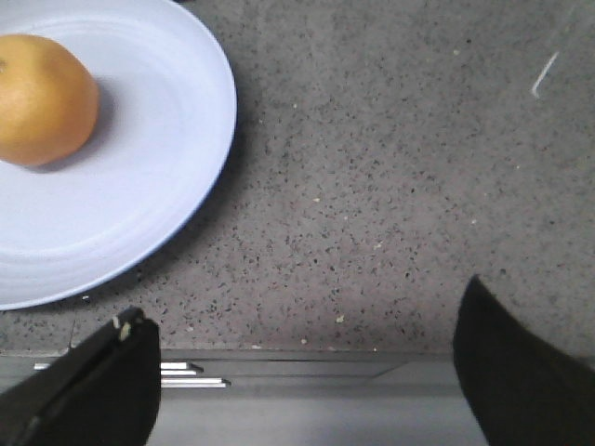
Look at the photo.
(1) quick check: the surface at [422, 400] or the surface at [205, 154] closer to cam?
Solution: The nearer one is the surface at [422, 400].
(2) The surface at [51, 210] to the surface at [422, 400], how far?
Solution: Looks like 23.1 centimetres.
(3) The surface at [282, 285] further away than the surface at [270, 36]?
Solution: no
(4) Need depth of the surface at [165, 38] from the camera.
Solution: Estimated at 30.7 centimetres.
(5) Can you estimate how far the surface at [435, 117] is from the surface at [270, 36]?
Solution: 13.0 centimetres
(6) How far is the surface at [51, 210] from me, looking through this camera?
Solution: I'd estimate 27.2 centimetres.
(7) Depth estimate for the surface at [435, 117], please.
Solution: It's roughly 29.8 centimetres from the lens.
